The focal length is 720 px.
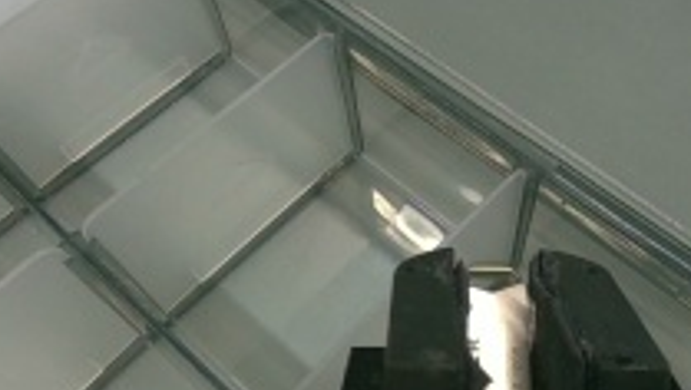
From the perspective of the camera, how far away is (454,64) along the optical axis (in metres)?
0.188

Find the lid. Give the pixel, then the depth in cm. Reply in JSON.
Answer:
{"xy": [596, 54], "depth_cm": 18.5}

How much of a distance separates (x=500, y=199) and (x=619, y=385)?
6.6 centimetres

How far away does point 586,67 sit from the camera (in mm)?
183

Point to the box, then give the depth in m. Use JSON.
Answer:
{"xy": [34, 282], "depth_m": 0.126}

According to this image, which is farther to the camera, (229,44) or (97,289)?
(229,44)

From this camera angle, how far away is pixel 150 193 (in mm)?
134

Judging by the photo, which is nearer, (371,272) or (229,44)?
(371,272)

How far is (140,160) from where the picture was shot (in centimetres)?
18.7

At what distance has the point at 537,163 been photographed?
125 millimetres

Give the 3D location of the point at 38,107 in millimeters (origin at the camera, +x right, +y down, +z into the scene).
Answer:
(-66, -19, 169)

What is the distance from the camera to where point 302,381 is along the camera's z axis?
0.495 feet

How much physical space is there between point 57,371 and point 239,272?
42 mm

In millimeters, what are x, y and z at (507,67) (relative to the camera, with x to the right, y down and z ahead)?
(42, -33, 186)

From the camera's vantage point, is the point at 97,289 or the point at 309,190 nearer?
the point at 97,289

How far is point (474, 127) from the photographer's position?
13.3cm

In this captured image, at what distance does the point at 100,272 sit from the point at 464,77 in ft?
0.328

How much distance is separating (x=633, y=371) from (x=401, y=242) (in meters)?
0.107

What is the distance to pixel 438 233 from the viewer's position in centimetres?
16.6
